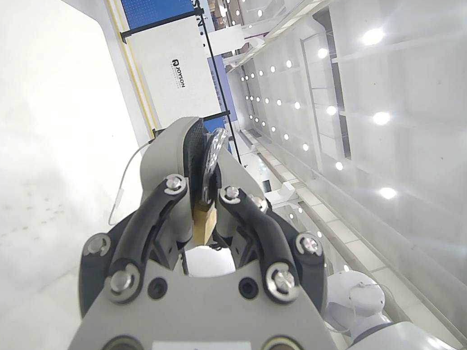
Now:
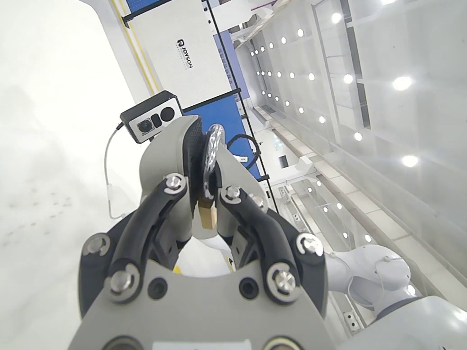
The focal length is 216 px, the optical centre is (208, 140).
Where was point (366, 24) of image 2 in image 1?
[350, 61]
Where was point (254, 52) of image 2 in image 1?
[244, 77]
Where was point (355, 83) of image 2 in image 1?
[337, 114]
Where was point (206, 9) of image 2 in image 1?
[202, 33]
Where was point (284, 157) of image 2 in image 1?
[267, 182]
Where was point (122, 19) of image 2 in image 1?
[120, 34]
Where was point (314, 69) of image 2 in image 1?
[300, 98]
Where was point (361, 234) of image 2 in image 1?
[340, 264]
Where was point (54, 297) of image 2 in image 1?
[38, 306]
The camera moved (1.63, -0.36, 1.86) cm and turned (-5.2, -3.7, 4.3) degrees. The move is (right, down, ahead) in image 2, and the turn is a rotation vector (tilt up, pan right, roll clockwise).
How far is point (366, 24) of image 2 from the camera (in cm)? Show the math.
Same point in image 1: (350, 61)
Lens distortion: too large to triangulate
Estimated depth ≈ 363.3 cm
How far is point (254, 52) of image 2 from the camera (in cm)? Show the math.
Same point in image 1: (244, 77)
Lens distortion: small
With the camera's turn undone = (244, 77) rotated by (5.2, 3.7, -4.3) degrees = (254, 51)
Shift in y = 51 - 52 = -1 px, too small to triangulate
Estimated depth ≈ 682.1 cm
